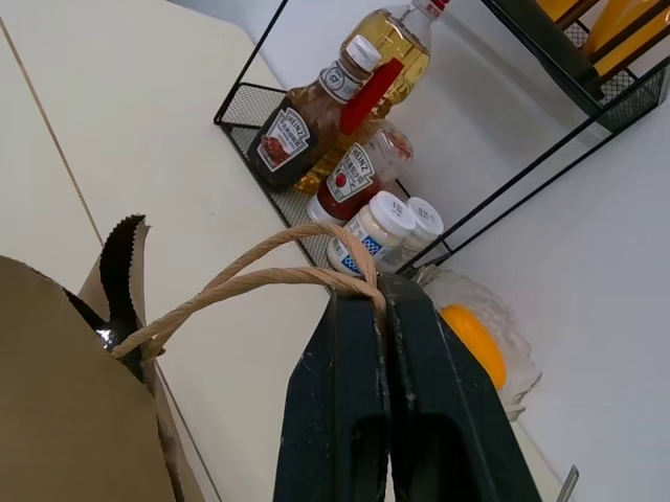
What's the z-distance of the spot at pixel column 60, row 232 from the camera? No need to be exact. Don't use digits.
thirty-one centimetres
What's the z-distance of the spot at pixel column 227, row 483 from the camera? No need to be exact. Don't use digits.
twenty-eight centimetres
What's the z-distance of the spot at pixel column 357, row 302 from the camera? No need to be exact. Don't use digits.
eight centimetres
What's the z-distance of the spot at pixel column 365, row 329 from the camera? No need to be exact. Don't use digits.
seven centimetres
